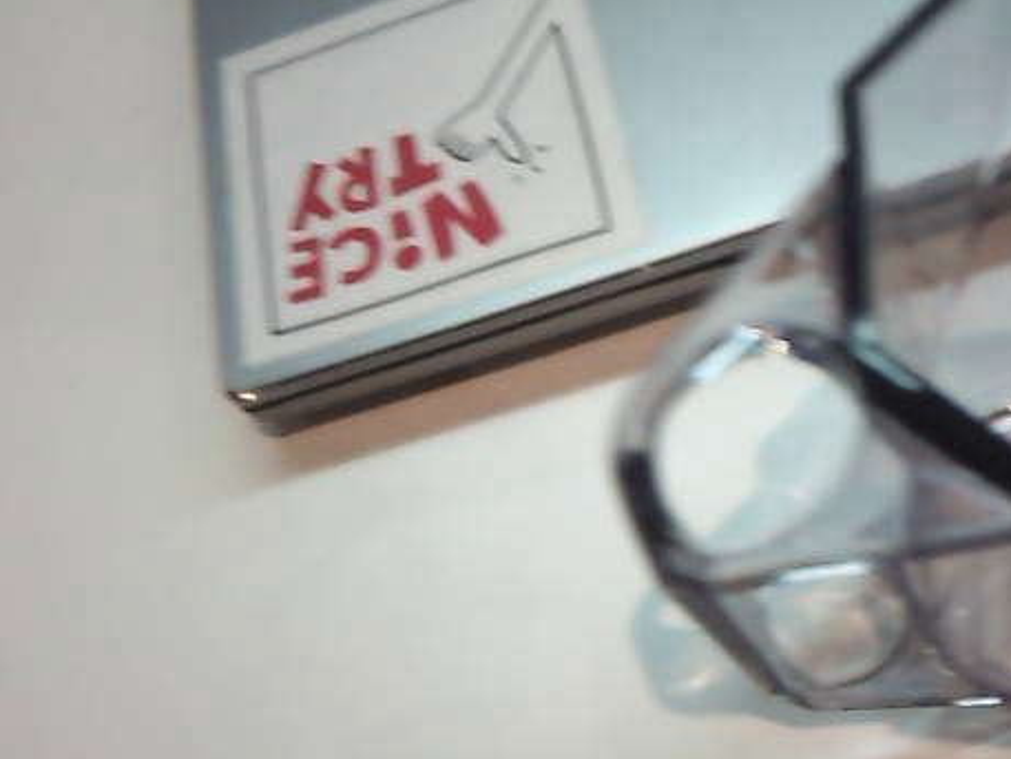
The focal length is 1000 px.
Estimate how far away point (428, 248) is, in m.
0.21
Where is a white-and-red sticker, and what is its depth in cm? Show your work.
Location: (425, 147)
Opposite edges: (232, 205), (608, 98)
Span in the image = sqrt((608 - 232)**2 + (205 - 98)**2) = 391 px
Real span ~ 8.9 cm
Distance from the camera = focal length * real span / span in the image = 1000 * 8.9 / 391 = 22.8 cm
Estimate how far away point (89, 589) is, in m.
0.23
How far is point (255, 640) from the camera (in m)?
0.21
